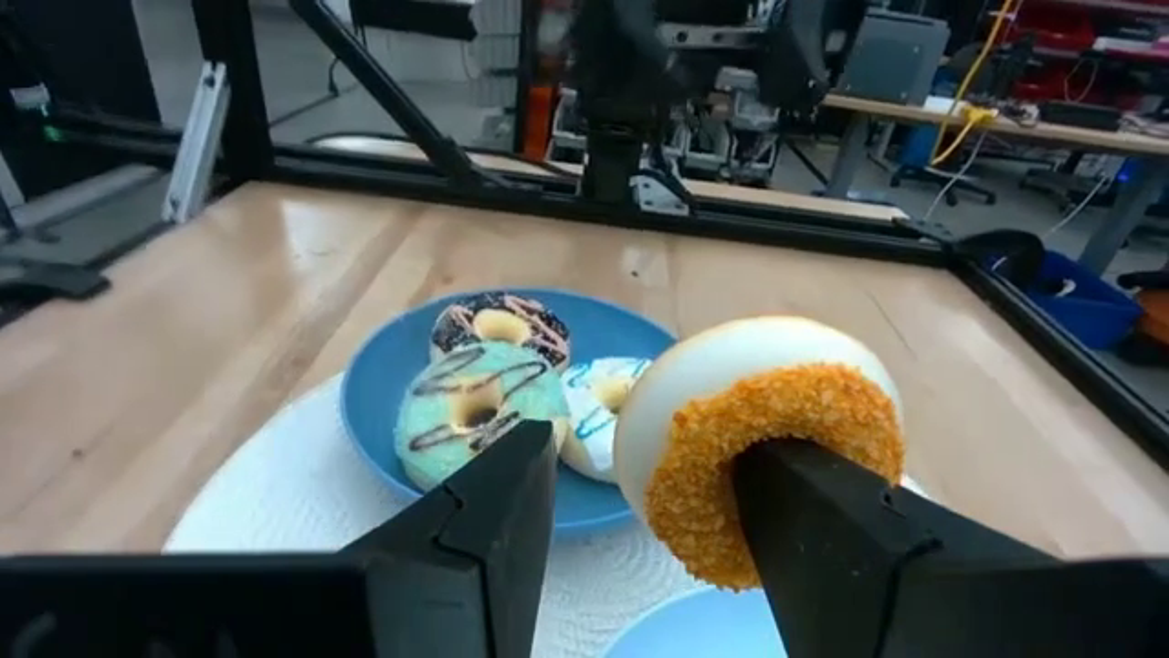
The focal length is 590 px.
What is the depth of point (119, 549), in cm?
24.2
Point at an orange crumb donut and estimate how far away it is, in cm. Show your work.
Position in the image: (773, 377)
Edge pixels: (641, 520), (870, 351)
Apparent size = √((870 − 641)² + (520 − 351)²) = 285 px
Actual size ≈ 4.5 cm
Depth = focal length × actual size ÷ apparent size = 590 × 4.5 ÷ 285 = 9.3 cm
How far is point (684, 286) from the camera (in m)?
0.500
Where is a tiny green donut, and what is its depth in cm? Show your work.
Position in the image: (488, 386)
Edge pixels: (394, 434), (559, 384)
Apparent size = √((559 − 394)² + (434 − 384)²) = 172 px
Actual size ≈ 7.9 cm
Depth = focal length × actual size ÷ apparent size = 590 × 7.9 ÷ 172 = 27.1 cm
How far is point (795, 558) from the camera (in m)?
0.080
